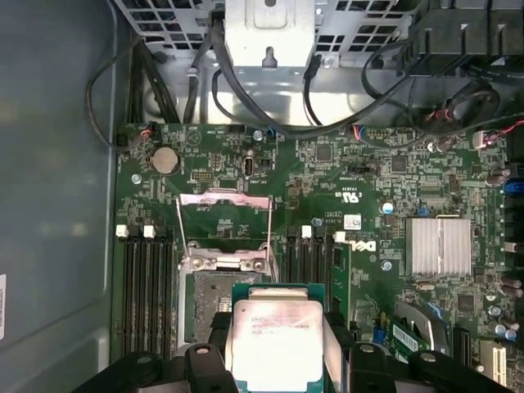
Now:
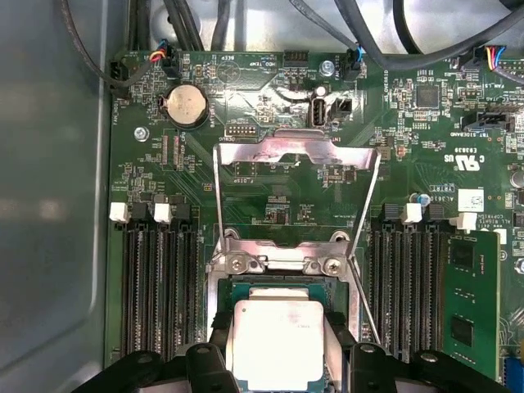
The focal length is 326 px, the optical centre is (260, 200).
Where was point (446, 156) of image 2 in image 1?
[336, 193]
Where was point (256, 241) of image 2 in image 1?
[208, 249]
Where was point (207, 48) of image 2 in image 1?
[181, 118]
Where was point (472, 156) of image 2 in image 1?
[354, 193]
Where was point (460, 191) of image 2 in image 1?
[345, 216]
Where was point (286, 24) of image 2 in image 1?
[232, 103]
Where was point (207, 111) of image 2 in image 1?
[179, 164]
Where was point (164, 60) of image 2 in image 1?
[150, 134]
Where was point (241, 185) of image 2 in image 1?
[201, 212]
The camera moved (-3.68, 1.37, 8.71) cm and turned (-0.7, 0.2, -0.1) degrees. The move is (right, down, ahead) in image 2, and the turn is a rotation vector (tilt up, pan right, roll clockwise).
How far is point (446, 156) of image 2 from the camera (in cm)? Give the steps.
Match in image 1: (336, 193)
Lens distortion: small
Without the rotation = (336, 193) rotated by (0.7, -0.2, 0.1) degrees = (335, 189)
Disparity in x = 335 - 446 = -111 px
Pixels from centre = 335 - 260 = 75 px
Depth = (focal length × move right - pixels from centre × move ahead) / disparity = (326 × (-3.68) - 75 × 8.71) / (-111) = (-1199.68 - 653.25) / (-111) = -1852.93 / (-111) = 16.7 cm
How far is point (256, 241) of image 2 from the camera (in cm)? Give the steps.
Match in image 1: (208, 249)
Lens distortion: small
Without the rotation = (208, 249) rotated by (0.7, -0.2, 0.1) degrees = (207, 245)
Disparity in x = 207 - 256 = -49 px
Pixels from centre = 207 - 260 = -53 px
Depth = (focal length × move right - pixels from centre × move ahead) / disparity = (326 × (-3.68) - (-53) × 8.71) / (-49) = (-1199.68 - (-461.63)) / (-49) = -738.05 / (-49) = 15.1 cm
